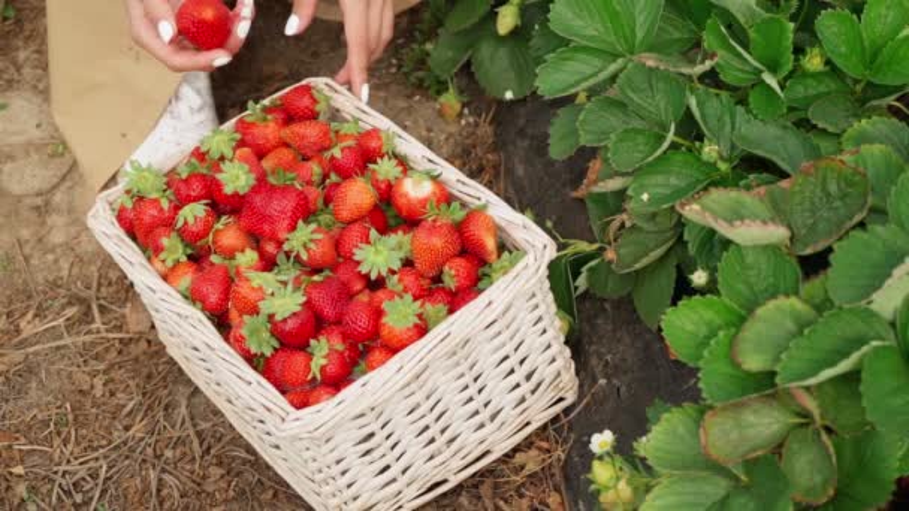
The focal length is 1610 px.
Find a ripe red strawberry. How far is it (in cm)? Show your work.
Location: (274, 209)
Endpoints: (239, 220), (308, 200)
Apparent size = √((308 − 239)² + (220 − 200)²) = 72 px
Actual size ≈ 6.5 cm
Distance from the camera = focal length × actual size ÷ apparent size = 1610 × 6.5 ÷ 72 = 145.3 cm
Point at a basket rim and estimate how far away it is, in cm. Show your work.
Location: (407, 354)
Endpoints: (183, 305), (555, 247)
Apparent size = √((555 − 183)² + (305 − 247)²) = 376 px
Actual size ≈ 32.4 cm
Distance from the camera = focal length × actual size ÷ apparent size = 1610 × 32.4 ÷ 376 = 138.7 cm
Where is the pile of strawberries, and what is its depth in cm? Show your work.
Location: (310, 244)
Endpoints: (127, 190), (486, 286)
Apparent size = √((486 − 127)² + (286 − 190)²) = 372 px
Actual size ≈ 34.0 cm
Distance from the camera = focal length × actual size ÷ apparent size = 1610 × 34.0 ÷ 372 = 147.2 cm
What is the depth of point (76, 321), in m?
1.76
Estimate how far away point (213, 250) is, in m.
1.51
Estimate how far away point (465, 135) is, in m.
1.84
